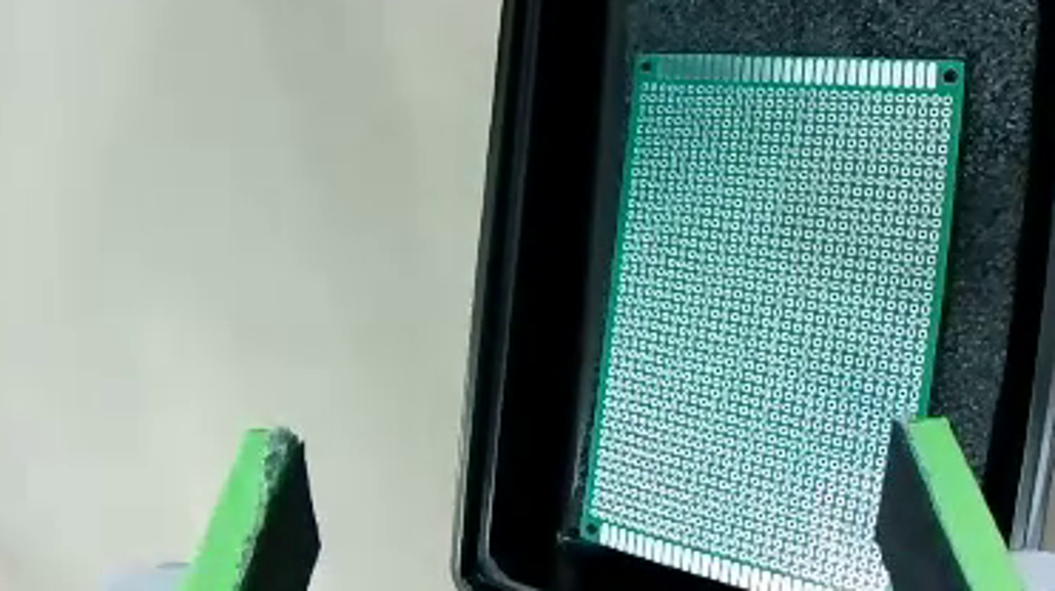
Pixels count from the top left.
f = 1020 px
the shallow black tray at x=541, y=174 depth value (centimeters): 24.2
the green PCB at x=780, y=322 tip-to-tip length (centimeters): 12.3
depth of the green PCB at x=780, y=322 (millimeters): 222
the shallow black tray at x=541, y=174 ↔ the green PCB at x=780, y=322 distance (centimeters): 6.6
